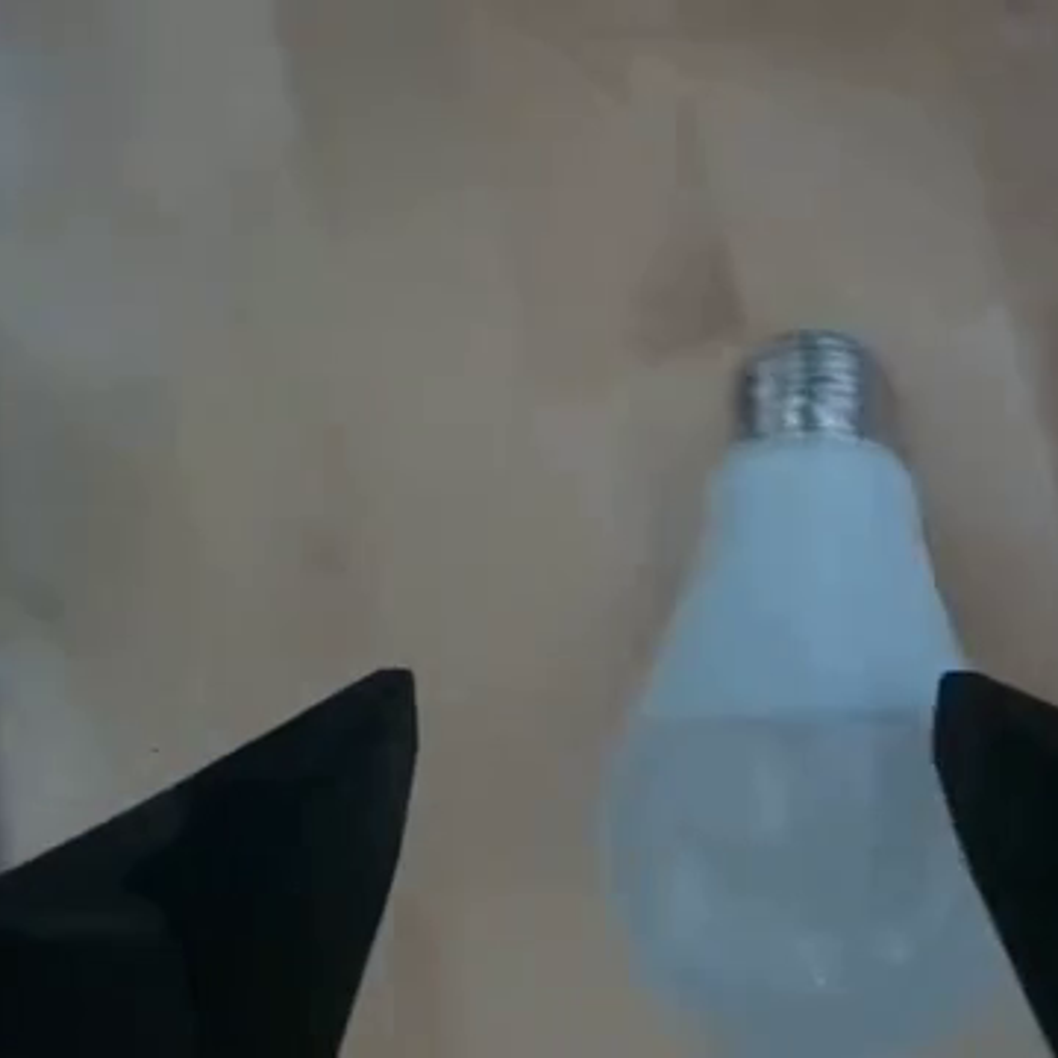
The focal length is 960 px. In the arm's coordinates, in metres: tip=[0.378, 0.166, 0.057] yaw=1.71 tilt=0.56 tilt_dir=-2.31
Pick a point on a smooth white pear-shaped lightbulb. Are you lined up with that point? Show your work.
Smooth white pear-shaped lightbulb: at (797, 662)
Spot straight below the gripper: (765, 666)
Error right in the picture ≈ 0.005 m
Error up in the picture ≈ 0.000 m
Picture right, in the arm's axes = (cos(yaw), sin(yaw)) = (cos(1.71), sin(1.71)) = (-0.139, 0.990)
Picture up, in the arm's axes = (-sin(yaw), cos(yaw)) = (-0.990, -0.139)
Move = error right * picture right + error up * picture up = 0.005 * (-0.139, 0.990) + 0.000 * (-0.990, -0.139) = (-0.001, 0.005) m
New position = tip + move = (0.378, 0.166) + (-0.001, 0.005) = (0.377, 0.171) m
Length of the move = sqrt((-0.001)^2 + 0.005^2) = 0.005 m
Lined up (within 0.02 m)? 0.005 < 0.02, so yes
